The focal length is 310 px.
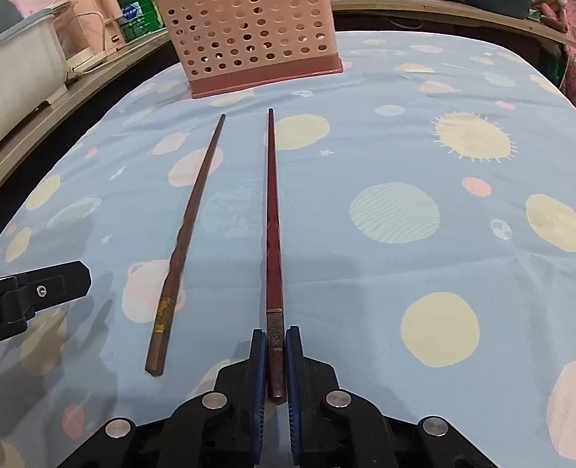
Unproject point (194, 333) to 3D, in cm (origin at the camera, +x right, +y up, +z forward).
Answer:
(-4.4, -4.7, 13.8)

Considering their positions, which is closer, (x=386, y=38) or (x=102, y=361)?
(x=102, y=361)

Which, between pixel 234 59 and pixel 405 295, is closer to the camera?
pixel 405 295

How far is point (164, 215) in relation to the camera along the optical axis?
20.3cm

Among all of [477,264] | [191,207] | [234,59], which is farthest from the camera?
[234,59]

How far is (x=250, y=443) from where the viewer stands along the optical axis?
0.06 metres

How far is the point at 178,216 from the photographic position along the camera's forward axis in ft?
0.65

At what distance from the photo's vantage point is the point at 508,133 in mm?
196

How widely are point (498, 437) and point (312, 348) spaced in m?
0.09

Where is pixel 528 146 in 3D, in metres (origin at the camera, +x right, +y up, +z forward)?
(0.186, 0.073, 0.182)

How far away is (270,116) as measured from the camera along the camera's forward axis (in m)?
0.26

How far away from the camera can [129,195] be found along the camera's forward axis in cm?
23.3

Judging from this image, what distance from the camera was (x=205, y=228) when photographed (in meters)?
0.18

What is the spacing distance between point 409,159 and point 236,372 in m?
0.17

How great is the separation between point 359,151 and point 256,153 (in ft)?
0.25

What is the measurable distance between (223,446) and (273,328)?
0.228 feet

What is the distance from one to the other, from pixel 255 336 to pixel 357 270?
0.199 ft

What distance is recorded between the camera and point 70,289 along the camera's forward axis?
127 mm

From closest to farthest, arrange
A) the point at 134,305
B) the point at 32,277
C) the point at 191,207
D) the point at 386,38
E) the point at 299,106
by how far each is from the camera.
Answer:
the point at 32,277, the point at 134,305, the point at 191,207, the point at 299,106, the point at 386,38

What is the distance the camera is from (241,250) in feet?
0.55

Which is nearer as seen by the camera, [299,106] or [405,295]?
[405,295]

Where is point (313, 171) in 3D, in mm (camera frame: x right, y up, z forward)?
(16, 40, 199)

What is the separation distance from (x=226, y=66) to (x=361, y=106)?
0.563ft
